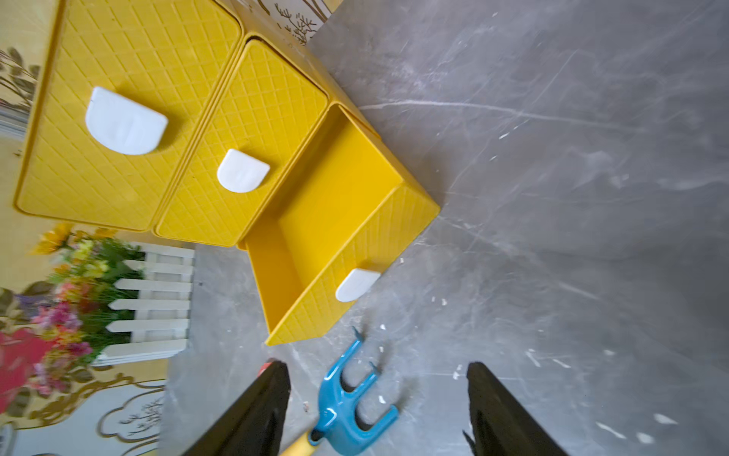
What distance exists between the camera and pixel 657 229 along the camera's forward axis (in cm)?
14.0

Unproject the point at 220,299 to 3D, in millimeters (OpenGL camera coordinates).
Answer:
(-267, -114, -449)

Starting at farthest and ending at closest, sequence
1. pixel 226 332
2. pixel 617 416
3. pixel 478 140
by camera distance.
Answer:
pixel 226 332, pixel 478 140, pixel 617 416

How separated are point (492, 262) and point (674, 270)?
0.089 metres

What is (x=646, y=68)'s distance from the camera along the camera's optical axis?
15.7 cm

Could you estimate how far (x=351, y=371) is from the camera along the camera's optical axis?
0.810ft

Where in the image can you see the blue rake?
(351, 411)

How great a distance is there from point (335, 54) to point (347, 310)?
340 millimetres

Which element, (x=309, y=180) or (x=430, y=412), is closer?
(x=430, y=412)

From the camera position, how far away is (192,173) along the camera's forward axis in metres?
0.212

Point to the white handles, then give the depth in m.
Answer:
(124, 121), 0.159 m

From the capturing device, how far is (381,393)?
22.3cm

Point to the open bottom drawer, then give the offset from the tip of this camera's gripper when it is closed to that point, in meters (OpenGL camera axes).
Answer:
(335, 205), offset (-0.044, 0.078, -0.211)

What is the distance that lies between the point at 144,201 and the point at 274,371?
207 mm

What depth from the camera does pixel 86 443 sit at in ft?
1.535

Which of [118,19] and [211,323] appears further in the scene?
[211,323]

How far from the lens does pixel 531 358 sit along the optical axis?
0.163 meters

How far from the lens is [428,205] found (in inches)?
8.11

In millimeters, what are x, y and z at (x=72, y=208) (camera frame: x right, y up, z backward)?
(-219, 14, -187)

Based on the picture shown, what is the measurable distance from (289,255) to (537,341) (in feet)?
0.903
